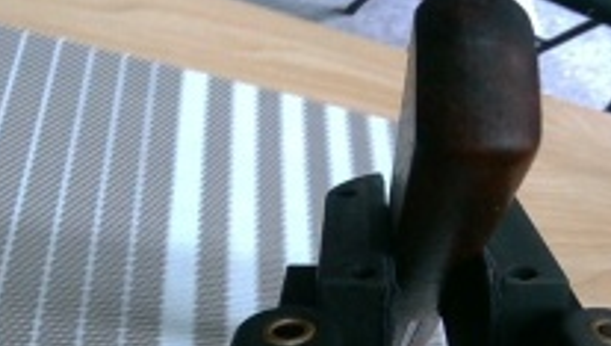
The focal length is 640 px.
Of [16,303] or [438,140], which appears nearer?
[438,140]

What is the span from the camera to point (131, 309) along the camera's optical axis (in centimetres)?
21.3

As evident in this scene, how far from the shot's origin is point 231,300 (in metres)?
0.228

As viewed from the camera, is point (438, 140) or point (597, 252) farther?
point (597, 252)

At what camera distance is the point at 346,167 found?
289 mm

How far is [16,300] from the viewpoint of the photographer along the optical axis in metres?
0.201

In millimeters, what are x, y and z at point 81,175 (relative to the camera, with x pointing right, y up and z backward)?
(-80, -1, -235)

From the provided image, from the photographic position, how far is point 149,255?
0.744 feet

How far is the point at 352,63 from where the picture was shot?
335 mm

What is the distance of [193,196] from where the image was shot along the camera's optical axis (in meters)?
0.248

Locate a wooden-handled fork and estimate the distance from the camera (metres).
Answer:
(461, 134), 0.064 metres

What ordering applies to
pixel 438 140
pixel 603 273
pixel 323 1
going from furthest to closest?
pixel 323 1, pixel 603 273, pixel 438 140

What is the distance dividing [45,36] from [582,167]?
286mm

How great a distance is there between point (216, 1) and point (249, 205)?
0.390 ft

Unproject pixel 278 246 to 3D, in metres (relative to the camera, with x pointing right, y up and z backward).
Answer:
(-0.010, -0.029, -0.249)

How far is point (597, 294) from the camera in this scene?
304 mm

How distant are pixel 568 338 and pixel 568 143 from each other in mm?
328
